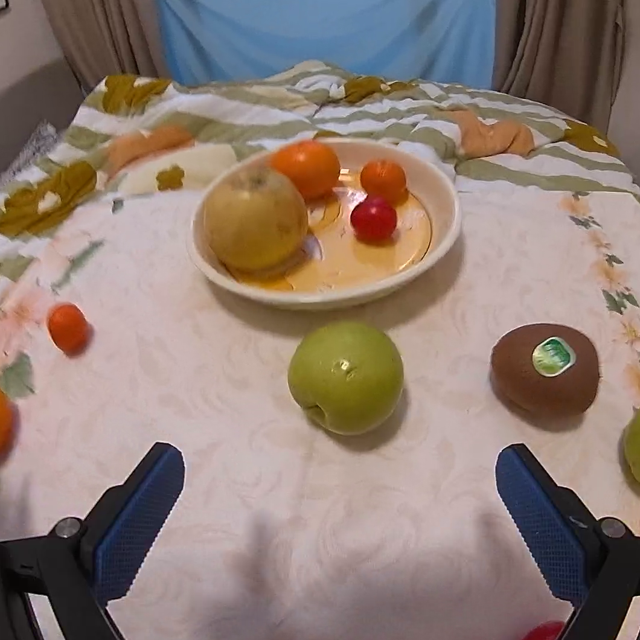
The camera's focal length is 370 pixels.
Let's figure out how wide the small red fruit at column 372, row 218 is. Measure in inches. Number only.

1.3

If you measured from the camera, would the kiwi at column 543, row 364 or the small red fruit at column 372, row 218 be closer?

kiwi

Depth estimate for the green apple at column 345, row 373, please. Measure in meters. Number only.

0.158

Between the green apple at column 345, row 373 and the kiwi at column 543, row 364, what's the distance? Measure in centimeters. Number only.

9.7

